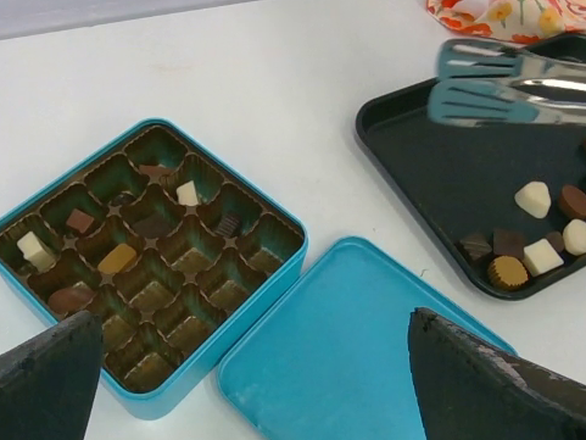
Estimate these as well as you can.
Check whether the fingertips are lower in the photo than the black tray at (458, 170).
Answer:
Yes.
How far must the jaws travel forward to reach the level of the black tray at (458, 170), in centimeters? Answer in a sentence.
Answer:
Looking down the gripper's axis, the fingertips are behind the black tray at (458, 170) by 31.2 centimeters.
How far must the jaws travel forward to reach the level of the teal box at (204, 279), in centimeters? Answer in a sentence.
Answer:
Looking down the gripper's axis, the fingertips are behind the teal box at (204, 279) by 16.8 centimeters.
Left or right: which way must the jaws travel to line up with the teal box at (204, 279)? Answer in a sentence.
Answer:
For alignment with the teal box at (204, 279), the direction of travel is left.
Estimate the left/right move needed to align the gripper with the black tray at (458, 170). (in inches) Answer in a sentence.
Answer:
Lining my fingers up with the black tray at (458, 170) takes a sideways move of 7.9 inches right.
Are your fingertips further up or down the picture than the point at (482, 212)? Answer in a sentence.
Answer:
The fingertips are further down in the picture.
